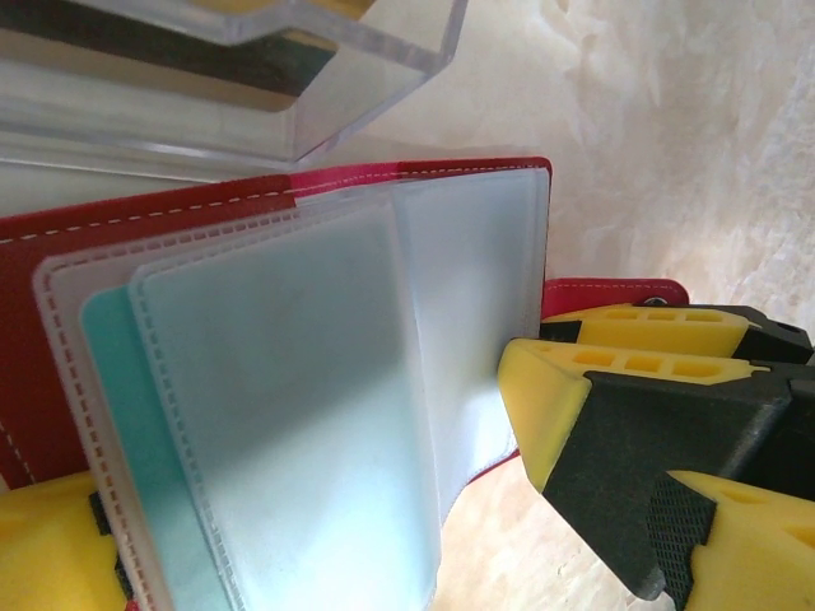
### Required end-effector translation to the teal card near (108, 383)?
left: 4.2 centimeters, up: 3.2 centimeters, back: 1.1 centimeters

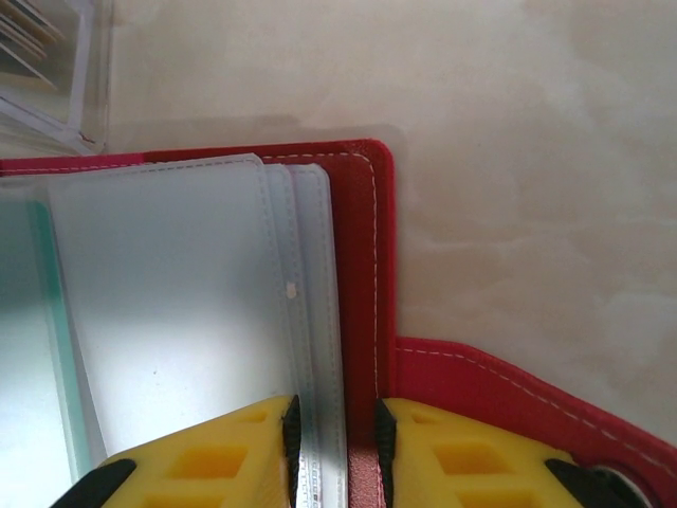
### Required end-effector translation to the card holder near (360, 212)?
right: 0.4 centimeters, up: 4.5 centimeters, forward: 1.0 centimeters

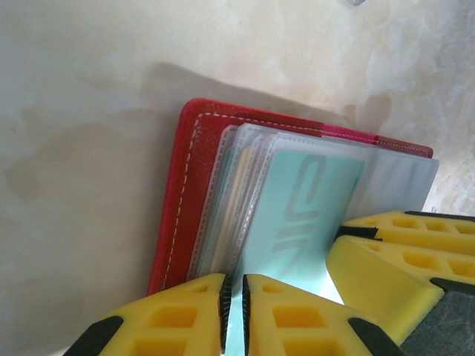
### Required end-effector translation to the plastic sleeve near (297, 141)?
right: 1.8 centimeters, up: 4.5 centimeters, forward: 1.3 centimeters

